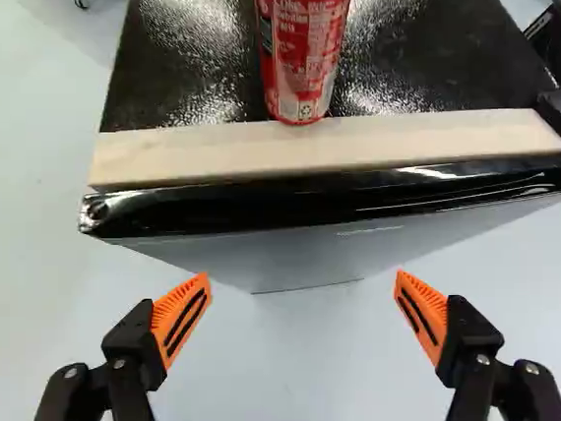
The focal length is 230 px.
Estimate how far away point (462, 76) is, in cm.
24.3
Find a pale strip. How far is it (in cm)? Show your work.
Location: (392, 141)
Edges: (93, 162), (553, 130)
Size in pixels = √((553 − 93)² + (162 − 130)²) = 461 px
Physical size ≈ 41.6 cm
Depth = focal length × physical size ÷ size in pixels = 230 × 41.6 ÷ 461 = 20.8 cm
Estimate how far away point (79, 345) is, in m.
0.811
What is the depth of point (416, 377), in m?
0.857
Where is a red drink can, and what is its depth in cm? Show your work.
Location: (302, 54)
Edges: (260, 52), (339, 52)
Size in pixels = 339 − 260 = 79 px
Physical size ≈ 5.5 cm
Depth = focal length × physical size ÷ size in pixels = 230 × 5.5 ÷ 79 = 16.0 cm
